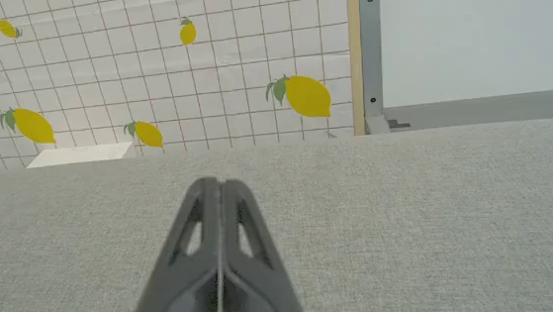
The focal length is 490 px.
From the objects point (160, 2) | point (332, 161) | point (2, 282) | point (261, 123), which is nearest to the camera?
point (2, 282)

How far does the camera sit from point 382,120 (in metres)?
1.089

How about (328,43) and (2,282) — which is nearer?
(2,282)

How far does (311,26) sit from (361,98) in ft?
0.536

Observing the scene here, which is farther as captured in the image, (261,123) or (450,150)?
(261,123)

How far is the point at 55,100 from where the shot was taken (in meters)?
0.961

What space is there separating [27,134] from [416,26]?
2.807ft

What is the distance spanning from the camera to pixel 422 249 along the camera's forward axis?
0.298 meters

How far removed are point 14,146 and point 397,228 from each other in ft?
3.161

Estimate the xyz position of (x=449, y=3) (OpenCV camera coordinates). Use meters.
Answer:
(0.340, -0.303, 1.020)

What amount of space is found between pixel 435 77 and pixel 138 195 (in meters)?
0.863

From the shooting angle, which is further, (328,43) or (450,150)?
(328,43)

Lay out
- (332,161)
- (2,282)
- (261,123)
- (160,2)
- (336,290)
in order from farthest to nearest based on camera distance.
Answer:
(261,123)
(160,2)
(332,161)
(2,282)
(336,290)

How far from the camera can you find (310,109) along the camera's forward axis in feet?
3.090

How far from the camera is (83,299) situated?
283mm

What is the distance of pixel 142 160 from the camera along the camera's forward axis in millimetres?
450

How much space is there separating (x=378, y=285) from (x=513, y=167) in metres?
0.161

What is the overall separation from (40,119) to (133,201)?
0.729 m

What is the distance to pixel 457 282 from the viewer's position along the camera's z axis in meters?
0.273

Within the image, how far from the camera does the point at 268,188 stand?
1.229ft

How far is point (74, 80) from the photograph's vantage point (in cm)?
93.6

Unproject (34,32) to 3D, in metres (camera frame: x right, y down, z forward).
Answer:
(-0.467, -0.241, 0.888)

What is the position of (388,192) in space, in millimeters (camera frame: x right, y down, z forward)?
(77, 25, 354)
